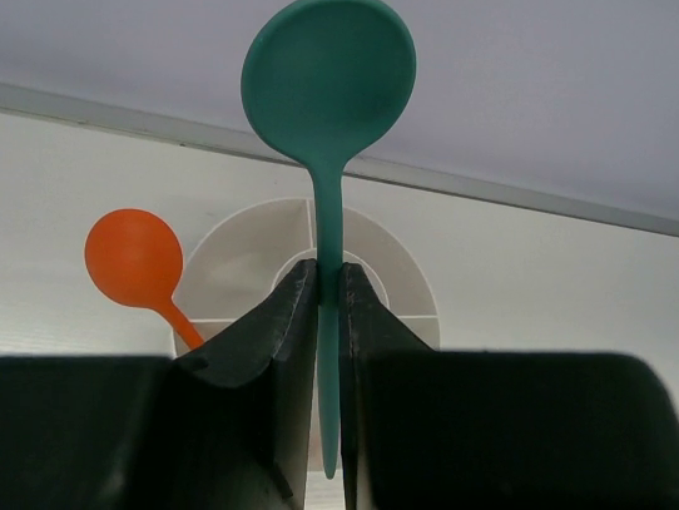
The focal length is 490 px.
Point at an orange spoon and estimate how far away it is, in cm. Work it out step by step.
Position in the image: (134, 258)
Endpoints: (103, 291), (180, 272)
Apparent span = √((180 − 103)² + (291 − 272)²) = 79 px
True span ≈ 3.4 cm
Depth = focal length × true span ÷ apparent span = 490 × 3.4 ÷ 79 = 21.1 cm
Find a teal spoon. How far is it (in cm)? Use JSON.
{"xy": [330, 64], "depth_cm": 11.3}
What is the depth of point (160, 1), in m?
0.319
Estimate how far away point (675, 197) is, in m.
0.539
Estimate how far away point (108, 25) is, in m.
0.335
